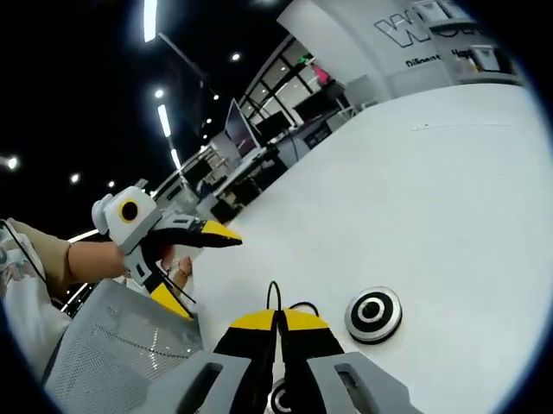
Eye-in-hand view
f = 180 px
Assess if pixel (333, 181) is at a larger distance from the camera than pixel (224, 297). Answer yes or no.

Yes.

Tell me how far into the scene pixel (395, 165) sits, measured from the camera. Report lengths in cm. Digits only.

25

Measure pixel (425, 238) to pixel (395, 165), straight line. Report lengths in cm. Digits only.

17

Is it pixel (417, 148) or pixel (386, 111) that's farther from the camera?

pixel (386, 111)

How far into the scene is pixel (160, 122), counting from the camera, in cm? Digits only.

224

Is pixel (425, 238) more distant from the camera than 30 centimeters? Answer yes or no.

No.

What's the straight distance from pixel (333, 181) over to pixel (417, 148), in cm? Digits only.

18

